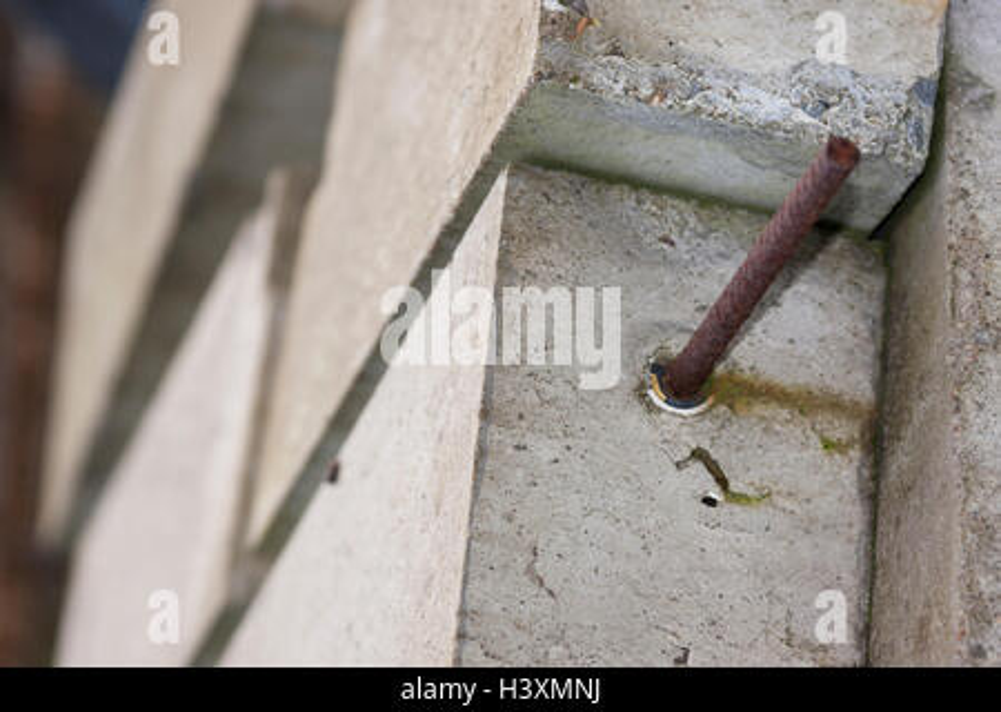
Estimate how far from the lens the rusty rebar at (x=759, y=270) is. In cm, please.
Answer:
I'd estimate 87 cm.
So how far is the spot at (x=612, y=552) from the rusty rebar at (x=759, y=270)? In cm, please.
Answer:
About 15 cm, straight-line.
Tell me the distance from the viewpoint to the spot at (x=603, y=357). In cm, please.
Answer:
Maybe 94 cm.
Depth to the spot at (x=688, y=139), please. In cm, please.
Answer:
Somewhere near 94 cm.
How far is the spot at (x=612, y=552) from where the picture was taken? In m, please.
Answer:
Roughly 0.90 m from the viewpoint.
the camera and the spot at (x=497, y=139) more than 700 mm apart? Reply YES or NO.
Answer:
YES
